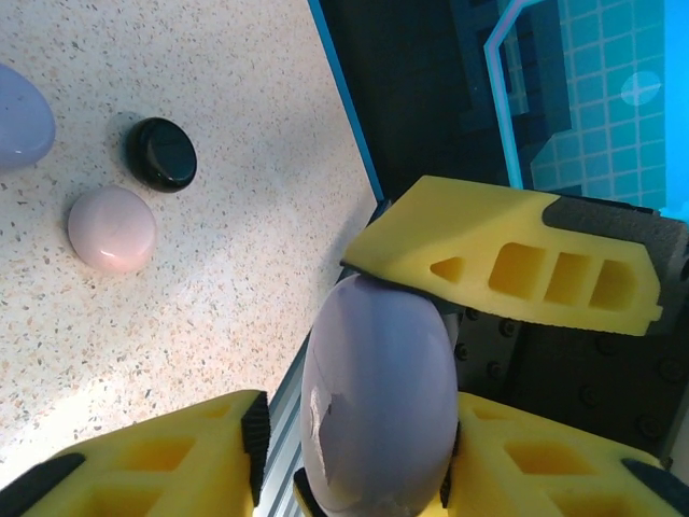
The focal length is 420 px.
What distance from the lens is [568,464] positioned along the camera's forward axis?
0.063 metres

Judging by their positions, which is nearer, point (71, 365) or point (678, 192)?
point (71, 365)

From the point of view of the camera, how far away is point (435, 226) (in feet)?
0.273

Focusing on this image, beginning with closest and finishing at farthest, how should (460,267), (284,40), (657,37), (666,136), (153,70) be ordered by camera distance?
(460,267) < (153,70) < (284,40) < (657,37) < (666,136)

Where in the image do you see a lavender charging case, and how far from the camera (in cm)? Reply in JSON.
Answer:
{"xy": [377, 388], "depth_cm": 6.5}

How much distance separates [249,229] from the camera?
0.366 m

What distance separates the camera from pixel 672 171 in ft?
1.938

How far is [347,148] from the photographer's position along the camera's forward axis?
59.8cm

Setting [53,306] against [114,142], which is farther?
[114,142]

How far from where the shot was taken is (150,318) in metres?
0.262

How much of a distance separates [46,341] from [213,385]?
0.395 ft

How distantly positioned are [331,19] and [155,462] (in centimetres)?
67.2

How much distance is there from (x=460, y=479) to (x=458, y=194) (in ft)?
0.182

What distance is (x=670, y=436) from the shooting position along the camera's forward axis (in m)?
0.102

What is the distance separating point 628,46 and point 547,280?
61.9cm

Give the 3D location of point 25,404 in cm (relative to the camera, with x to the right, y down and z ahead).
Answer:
(-14.9, 6.8, 19.4)

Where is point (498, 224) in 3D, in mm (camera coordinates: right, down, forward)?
(29, -6, 78)

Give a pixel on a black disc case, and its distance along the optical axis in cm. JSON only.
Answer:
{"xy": [162, 154], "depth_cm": 26.6}

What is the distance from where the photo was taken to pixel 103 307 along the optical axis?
0.236 meters
